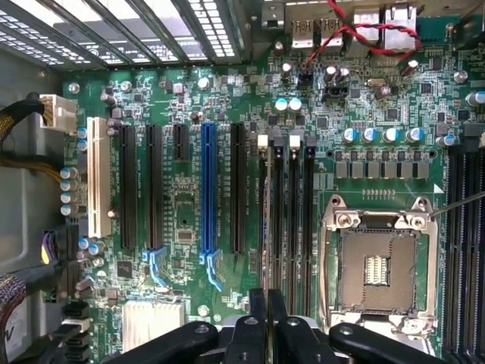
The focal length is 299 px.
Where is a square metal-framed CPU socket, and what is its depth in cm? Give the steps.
Location: (377, 269)
Edges: (320, 272), (435, 273)
Span in the image = √((435 - 320)² + (273 - 272)²) = 115 px
Actual span ≈ 7.7 cm
Distance = focal length · actual span / span in the image = 299 · 7.7 / 115 = 20.0 cm
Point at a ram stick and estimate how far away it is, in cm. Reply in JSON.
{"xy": [263, 212], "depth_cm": 21.1}
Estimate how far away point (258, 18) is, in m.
0.186
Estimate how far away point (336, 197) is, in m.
0.206
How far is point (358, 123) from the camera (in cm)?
20.3
